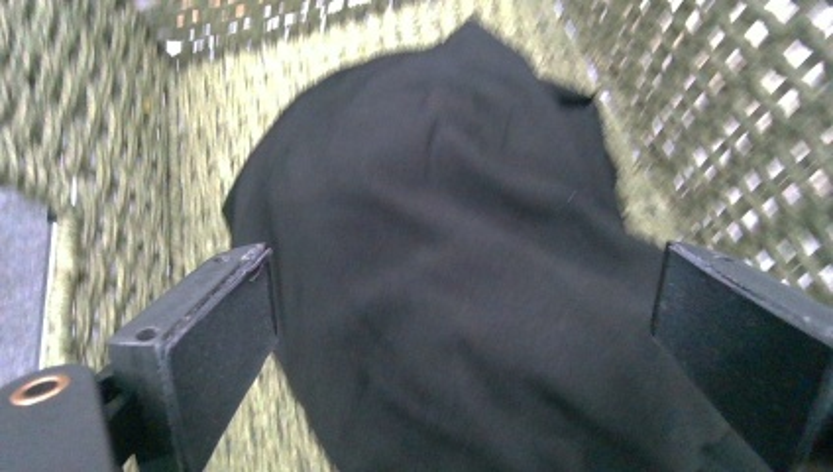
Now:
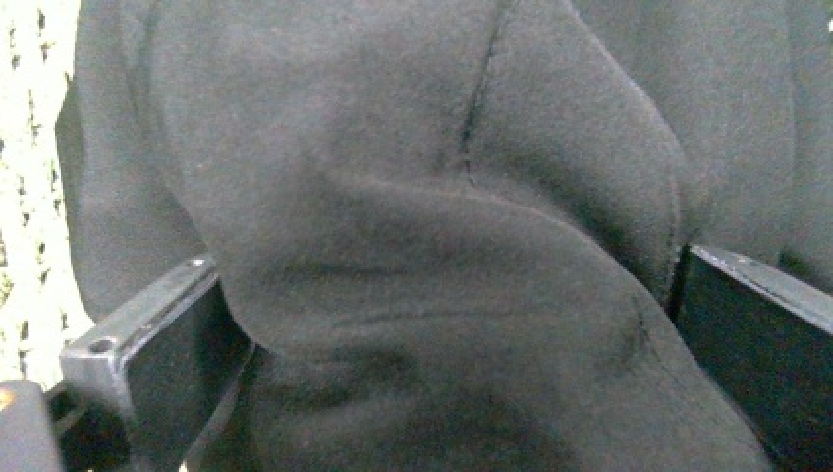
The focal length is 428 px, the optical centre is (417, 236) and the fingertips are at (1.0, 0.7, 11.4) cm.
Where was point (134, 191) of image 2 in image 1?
[264, 255]
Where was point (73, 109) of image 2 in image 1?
[234, 195]
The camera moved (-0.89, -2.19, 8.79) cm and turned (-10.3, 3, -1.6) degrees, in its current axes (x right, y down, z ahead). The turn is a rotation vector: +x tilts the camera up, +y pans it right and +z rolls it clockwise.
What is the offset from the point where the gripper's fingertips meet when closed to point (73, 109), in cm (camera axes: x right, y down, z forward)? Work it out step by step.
In image 1: (234, 195)
Lens distortion: small
Without the rotation = (234, 195) rotated by (10.3, -3, 1.6) degrees = (202, 107)
Parallax in x = 202 - 73 = 129 px
Pixels from centre = 202 - 417 = -215 px
Depth = (focal length * move right - pixels from centre * move ahead) / parallax = (428 * (-0.89) - (-215) * 8.79) / 129 = (-380.92 - (-1889.85)) / 129 = 1508.93 / 129 = 11.7 cm
Right of the camera = (x - centre x) * depth / focal length = (73 - 417) * 11.7 / 428 = -9.4 cm
Down from the camera = (y - centre y) * depth / focal length = (109 - 236) * 11.7 / 428 = -3.5 cm
Offset = (right, down, depth) - fingertips = (-9.4, -3.5, 11.7) - (1.0, 0.7, 11.4) = (-10.4, -4.2, 0.3) cm
Between the fingers? no
